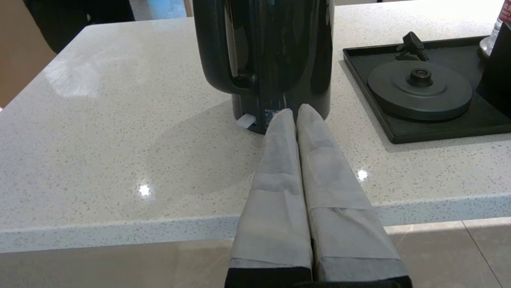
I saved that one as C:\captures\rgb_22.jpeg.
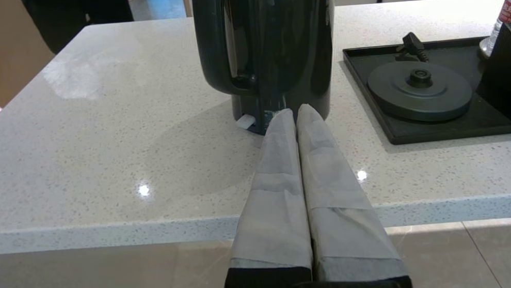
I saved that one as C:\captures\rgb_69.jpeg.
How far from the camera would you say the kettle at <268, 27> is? About 342 mm
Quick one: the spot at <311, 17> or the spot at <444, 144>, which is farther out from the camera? The spot at <444, 144>
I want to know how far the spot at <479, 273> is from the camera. About 1135 mm
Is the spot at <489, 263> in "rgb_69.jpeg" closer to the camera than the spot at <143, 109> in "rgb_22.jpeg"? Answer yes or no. No
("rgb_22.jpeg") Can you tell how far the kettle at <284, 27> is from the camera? About 336 mm
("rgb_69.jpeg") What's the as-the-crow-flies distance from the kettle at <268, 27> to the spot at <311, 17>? About 46 mm
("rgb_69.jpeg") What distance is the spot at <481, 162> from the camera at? About 375 mm
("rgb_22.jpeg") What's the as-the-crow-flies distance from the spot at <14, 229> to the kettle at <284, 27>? About 352 mm
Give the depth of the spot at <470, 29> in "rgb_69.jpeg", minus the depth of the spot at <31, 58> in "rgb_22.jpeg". -1497 mm
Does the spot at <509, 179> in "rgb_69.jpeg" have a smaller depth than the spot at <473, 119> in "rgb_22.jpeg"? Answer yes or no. Yes
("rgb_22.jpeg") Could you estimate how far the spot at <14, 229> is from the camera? About 361 mm
